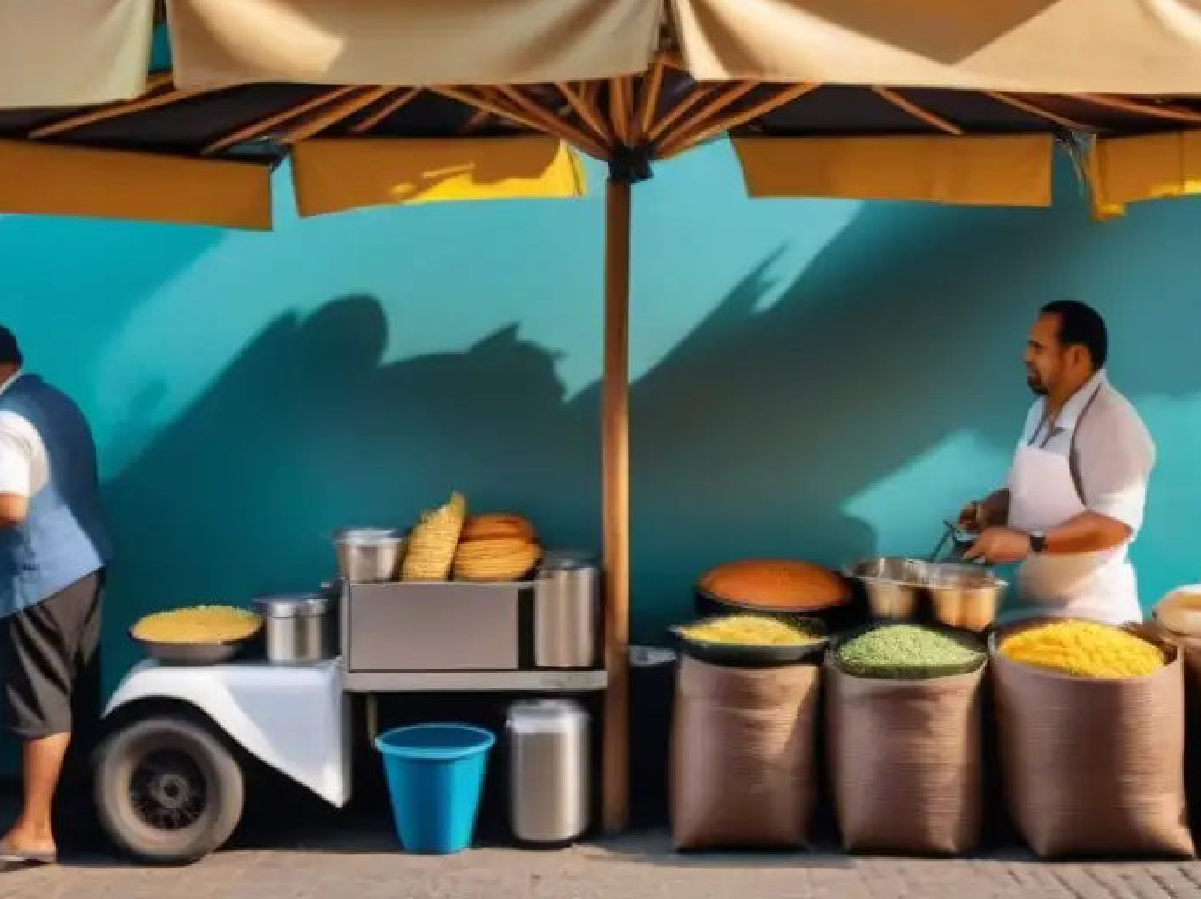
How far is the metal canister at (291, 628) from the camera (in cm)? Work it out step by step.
Endpoints: (262, 627), (337, 627)
Actual span ≈ 25.8 cm
Span in the image = 337 − 262 = 75 px
Focal length ≈ 1610 px
Depth = focal length × actual span ÷ span in the image = 1610 × 25.8 ÷ 75 = 553.8 cm
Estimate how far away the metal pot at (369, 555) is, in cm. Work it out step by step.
Endpoints: (334, 547), (404, 547)
Actual span ≈ 23.9 cm
Span in the image = 404 − 334 = 70 px
Depth = focal length × actual span ÷ span in the image = 1610 × 23.9 ÷ 70 = 549.7 cm
